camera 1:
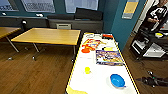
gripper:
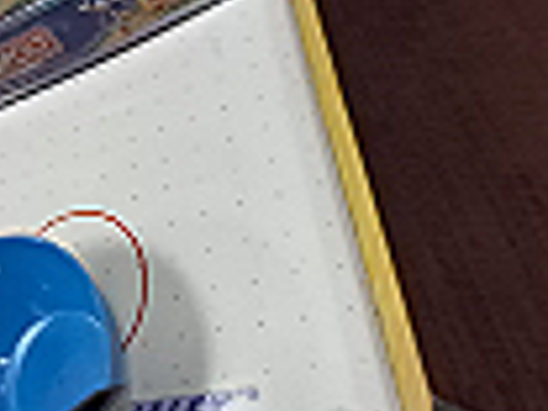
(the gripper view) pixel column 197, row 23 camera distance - 353 mm
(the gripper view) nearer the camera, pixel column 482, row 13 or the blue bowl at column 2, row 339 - the blue bowl at column 2, row 339
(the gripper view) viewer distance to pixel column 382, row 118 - 1133 mm
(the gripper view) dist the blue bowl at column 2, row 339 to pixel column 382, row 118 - 980 mm
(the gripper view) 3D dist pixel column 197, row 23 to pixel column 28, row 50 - 133 mm
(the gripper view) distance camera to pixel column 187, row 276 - 291 mm
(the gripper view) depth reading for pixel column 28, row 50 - 345 mm
